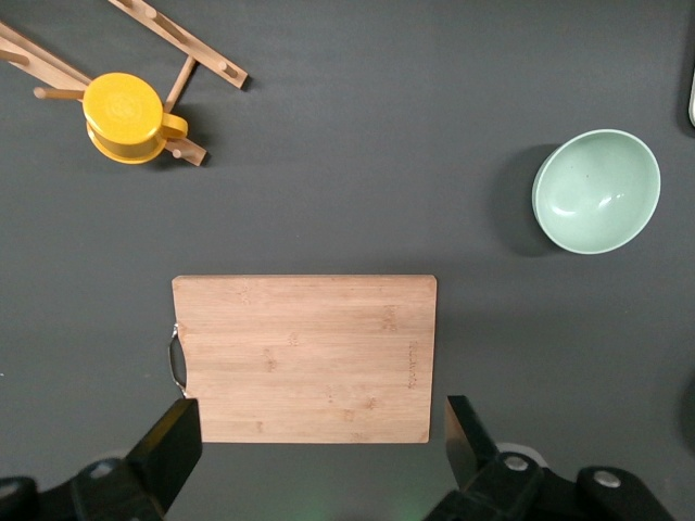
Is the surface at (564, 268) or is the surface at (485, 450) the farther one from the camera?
the surface at (564, 268)
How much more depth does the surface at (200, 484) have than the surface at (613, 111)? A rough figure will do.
approximately 13 centimeters
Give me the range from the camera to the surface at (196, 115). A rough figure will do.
approximately 49 centimeters
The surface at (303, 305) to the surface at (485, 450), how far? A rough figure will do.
approximately 43 centimeters
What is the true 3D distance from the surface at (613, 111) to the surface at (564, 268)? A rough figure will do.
approximately 19 centimeters
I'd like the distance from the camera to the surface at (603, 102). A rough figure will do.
approximately 48 centimeters
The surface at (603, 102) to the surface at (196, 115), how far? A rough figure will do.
approximately 47 centimeters
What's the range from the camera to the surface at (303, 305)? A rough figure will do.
approximately 53 centimeters
